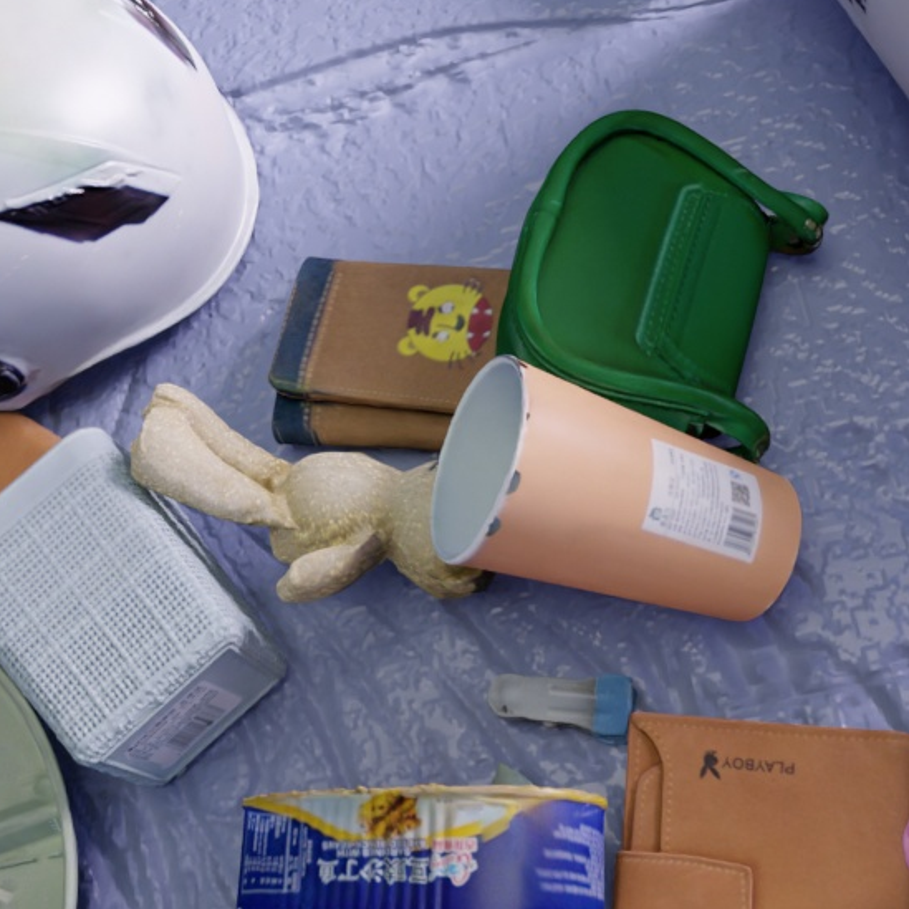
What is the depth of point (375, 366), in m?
0.650
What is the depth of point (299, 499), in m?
0.576
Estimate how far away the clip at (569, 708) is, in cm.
59.0
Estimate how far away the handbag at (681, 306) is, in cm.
61.7
